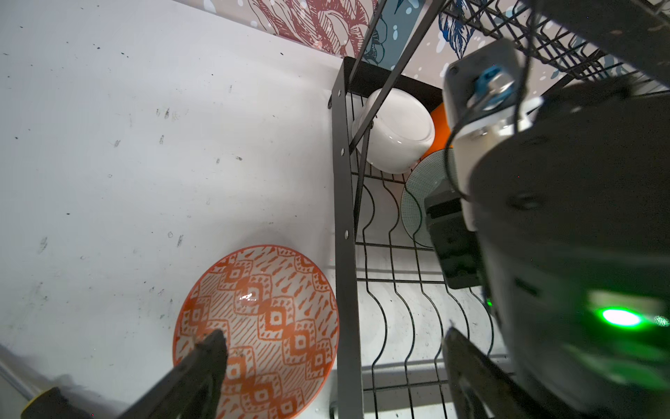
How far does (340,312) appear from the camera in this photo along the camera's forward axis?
209 mm

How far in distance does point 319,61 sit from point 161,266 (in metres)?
0.385

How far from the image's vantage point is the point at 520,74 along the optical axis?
125mm

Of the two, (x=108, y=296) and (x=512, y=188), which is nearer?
(x=512, y=188)

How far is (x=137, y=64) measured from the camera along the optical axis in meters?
0.301

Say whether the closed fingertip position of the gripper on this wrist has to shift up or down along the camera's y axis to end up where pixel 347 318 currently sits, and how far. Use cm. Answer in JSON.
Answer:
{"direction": "down", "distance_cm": 3.9}

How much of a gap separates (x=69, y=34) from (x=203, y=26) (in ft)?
0.523

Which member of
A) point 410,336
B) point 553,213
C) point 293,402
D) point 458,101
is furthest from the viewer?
point 410,336

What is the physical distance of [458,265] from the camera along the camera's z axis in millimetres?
176

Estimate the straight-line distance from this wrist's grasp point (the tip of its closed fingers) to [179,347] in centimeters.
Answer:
12.5

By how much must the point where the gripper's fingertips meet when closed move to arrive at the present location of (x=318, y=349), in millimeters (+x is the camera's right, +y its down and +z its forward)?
(-12, 62, 103)

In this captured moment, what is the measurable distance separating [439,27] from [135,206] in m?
0.565

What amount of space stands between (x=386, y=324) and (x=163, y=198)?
0.268 m

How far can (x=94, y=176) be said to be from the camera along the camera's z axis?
231 mm

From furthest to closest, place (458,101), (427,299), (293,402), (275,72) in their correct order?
(275,72) → (427,299) → (293,402) → (458,101)

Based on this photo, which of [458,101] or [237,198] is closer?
[458,101]

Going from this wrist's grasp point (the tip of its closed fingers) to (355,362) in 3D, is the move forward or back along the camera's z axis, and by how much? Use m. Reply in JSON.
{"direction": "forward", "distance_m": 0.085}

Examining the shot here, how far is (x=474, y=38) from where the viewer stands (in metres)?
0.480

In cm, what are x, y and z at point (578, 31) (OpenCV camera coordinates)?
(11.2, -7.4, 10.7)

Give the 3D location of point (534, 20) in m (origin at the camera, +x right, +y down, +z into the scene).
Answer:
(0.090, -0.078, 0.106)

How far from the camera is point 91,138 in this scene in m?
0.245

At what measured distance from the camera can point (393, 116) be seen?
30.0 centimetres

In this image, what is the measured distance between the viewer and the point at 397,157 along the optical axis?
287mm

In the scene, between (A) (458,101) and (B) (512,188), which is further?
(A) (458,101)

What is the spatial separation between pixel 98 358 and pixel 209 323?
8.1 centimetres

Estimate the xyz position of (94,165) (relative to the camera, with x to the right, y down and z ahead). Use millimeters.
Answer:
(-240, -36, 235)

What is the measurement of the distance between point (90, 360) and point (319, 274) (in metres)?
0.182
